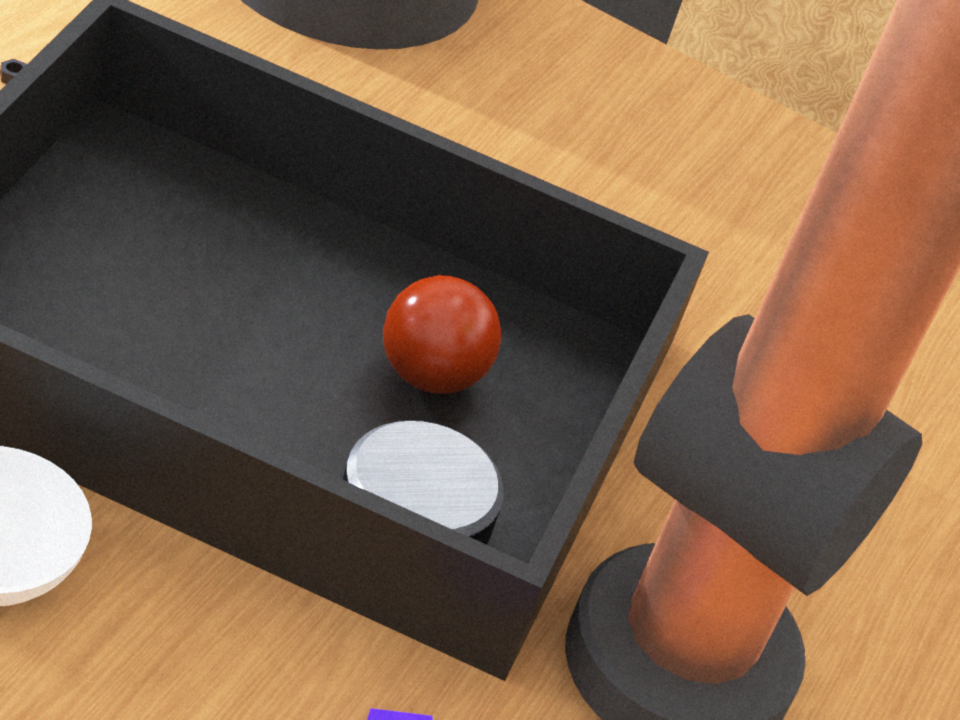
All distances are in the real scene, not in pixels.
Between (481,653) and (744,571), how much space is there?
15.1 cm

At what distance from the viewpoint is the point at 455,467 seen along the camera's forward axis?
119.0cm

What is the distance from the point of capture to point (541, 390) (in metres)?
1.300

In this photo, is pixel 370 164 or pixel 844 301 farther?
pixel 370 164

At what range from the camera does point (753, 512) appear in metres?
1.025

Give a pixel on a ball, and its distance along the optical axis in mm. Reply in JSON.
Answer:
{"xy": [442, 334], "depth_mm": 1231}

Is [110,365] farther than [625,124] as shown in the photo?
No

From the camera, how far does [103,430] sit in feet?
3.732

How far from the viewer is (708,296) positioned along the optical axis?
140.2 cm

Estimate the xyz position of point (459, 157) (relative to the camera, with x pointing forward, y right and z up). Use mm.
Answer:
(1322, -12, 120)

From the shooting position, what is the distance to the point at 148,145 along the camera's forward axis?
54.13 inches

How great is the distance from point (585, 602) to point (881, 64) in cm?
36.2

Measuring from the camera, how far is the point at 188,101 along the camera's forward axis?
4.497 ft

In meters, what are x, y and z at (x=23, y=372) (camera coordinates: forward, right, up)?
(1.133, -0.231, -0.006)

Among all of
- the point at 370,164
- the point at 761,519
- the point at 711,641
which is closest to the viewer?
the point at 761,519

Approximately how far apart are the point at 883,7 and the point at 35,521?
1225 millimetres

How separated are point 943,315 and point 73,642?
631 mm

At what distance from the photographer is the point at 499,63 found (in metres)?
1.529
